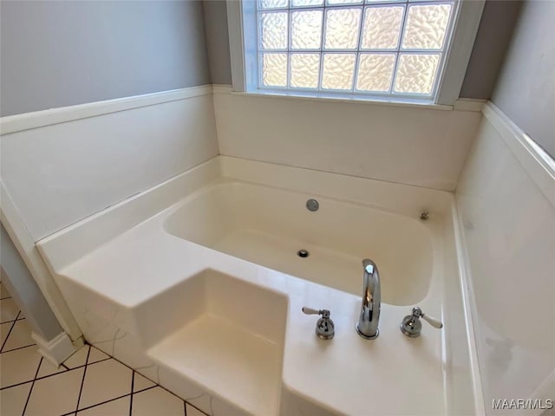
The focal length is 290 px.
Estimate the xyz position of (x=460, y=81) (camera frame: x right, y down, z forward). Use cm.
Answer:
(79, -55, 124)

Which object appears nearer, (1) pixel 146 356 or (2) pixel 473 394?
(2) pixel 473 394

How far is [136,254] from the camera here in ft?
4.16

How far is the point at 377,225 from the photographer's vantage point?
1.63m

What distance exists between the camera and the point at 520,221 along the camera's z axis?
2.05 feet

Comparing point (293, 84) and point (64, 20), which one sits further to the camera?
point (293, 84)

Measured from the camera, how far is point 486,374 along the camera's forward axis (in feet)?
1.94

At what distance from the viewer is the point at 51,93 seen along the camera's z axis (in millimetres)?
1026

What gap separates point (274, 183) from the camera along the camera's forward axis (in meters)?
1.85

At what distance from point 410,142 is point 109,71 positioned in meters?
1.40

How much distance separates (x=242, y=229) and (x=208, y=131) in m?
0.68

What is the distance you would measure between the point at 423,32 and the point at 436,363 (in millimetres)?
1348

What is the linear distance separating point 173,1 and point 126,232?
1149mm

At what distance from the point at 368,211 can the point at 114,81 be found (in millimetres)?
1389

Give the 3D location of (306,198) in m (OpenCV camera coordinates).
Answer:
(0.18, -0.06, 1.77)

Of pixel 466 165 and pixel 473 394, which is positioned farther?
pixel 466 165

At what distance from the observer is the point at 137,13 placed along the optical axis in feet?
4.09

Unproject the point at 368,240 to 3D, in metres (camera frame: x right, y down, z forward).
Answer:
(0.53, 0.19, 1.68)

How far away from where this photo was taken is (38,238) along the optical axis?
108cm

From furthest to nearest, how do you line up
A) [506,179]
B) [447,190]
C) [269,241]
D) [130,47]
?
1. [269,241]
2. [447,190]
3. [130,47]
4. [506,179]

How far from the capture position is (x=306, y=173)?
1.74 m

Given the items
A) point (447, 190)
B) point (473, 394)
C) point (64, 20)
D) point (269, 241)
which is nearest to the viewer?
point (473, 394)

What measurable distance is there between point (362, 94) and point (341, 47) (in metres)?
0.26
